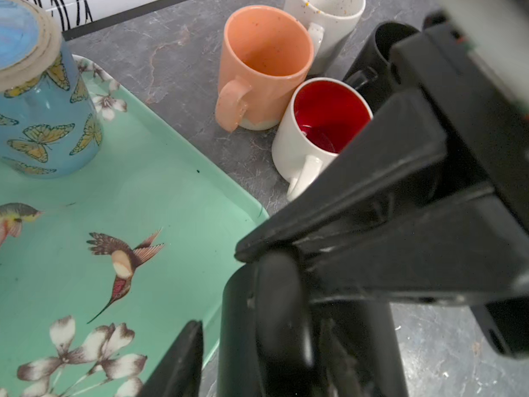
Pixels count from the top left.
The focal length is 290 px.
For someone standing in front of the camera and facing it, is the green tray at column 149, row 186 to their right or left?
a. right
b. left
a
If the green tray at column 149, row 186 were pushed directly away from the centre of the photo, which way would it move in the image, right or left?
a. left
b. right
a
